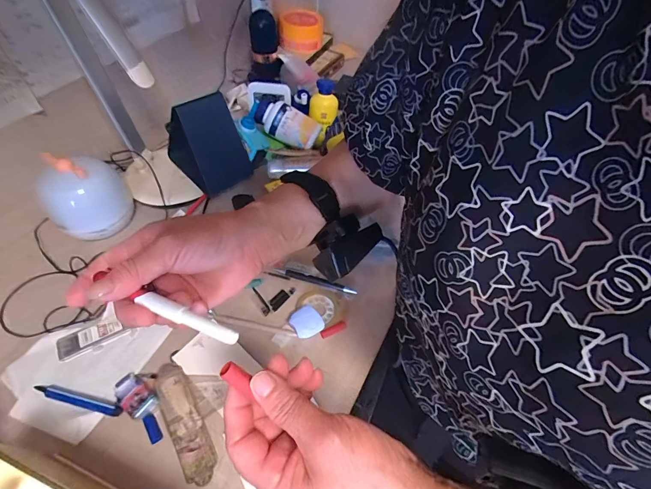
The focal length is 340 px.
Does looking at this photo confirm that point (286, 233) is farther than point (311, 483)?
Yes

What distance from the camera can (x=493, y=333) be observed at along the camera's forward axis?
19.1 centimetres

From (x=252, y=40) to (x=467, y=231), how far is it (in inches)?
30.89

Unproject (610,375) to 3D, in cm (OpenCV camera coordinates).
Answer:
(12.2, 5.6, 14.5)

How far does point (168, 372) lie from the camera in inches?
16.54

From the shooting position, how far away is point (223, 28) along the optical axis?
2.357 feet

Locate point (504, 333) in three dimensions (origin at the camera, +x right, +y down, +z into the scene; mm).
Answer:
(99, 49, 187)

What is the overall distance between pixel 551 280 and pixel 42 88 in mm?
663

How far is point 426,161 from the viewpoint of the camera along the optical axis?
23.8 cm

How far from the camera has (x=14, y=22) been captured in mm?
434

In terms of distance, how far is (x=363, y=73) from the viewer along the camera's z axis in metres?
0.329

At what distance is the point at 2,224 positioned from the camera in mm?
516

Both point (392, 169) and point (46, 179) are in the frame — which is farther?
point (46, 179)

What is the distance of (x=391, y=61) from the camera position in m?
0.260

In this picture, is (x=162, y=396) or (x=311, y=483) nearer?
(x=311, y=483)

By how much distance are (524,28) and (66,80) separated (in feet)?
2.020

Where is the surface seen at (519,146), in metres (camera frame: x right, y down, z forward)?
(0.097, -0.049, 0.169)

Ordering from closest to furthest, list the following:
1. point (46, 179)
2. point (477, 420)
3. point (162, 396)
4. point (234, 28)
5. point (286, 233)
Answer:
point (477, 420) → point (286, 233) → point (162, 396) → point (46, 179) → point (234, 28)

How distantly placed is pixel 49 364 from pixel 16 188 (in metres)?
0.281

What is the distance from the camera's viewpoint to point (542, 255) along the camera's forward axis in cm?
17.7

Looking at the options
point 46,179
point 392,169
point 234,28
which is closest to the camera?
point 392,169

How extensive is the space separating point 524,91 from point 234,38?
0.740 meters

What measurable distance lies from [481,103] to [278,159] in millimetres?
478
